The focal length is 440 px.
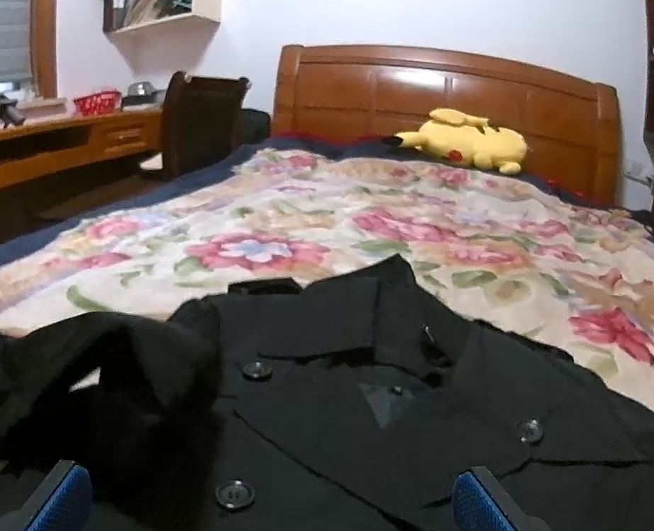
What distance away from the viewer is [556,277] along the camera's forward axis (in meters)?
0.654

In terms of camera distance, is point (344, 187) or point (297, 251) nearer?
point (297, 251)

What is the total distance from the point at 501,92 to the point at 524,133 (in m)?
0.184

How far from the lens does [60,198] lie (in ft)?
4.493

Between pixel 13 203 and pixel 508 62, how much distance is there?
190.2cm

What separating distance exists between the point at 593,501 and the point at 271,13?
2108mm

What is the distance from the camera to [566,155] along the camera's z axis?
1520mm

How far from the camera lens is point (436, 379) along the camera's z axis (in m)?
0.343

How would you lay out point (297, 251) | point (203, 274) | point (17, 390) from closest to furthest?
point (17, 390) < point (203, 274) < point (297, 251)

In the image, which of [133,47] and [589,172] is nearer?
[589,172]

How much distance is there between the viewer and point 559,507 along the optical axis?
0.687 feet

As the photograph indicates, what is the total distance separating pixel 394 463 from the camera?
0.845 ft

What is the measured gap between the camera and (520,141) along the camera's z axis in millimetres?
1419

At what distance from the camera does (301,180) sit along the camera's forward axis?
126.1 centimetres

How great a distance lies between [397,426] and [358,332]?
110 millimetres

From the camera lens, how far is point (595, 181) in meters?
1.505

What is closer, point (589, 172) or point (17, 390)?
point (17, 390)

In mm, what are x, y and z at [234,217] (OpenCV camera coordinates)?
(-177, -94, 834)

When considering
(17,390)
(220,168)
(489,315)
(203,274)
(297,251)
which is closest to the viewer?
(17,390)

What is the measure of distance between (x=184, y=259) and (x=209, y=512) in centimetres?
45.0

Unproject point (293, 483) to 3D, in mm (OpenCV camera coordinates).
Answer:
(-18, 129, 237)

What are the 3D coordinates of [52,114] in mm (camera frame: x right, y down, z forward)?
(-1144, -710, 1555)

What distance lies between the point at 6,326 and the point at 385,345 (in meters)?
0.414
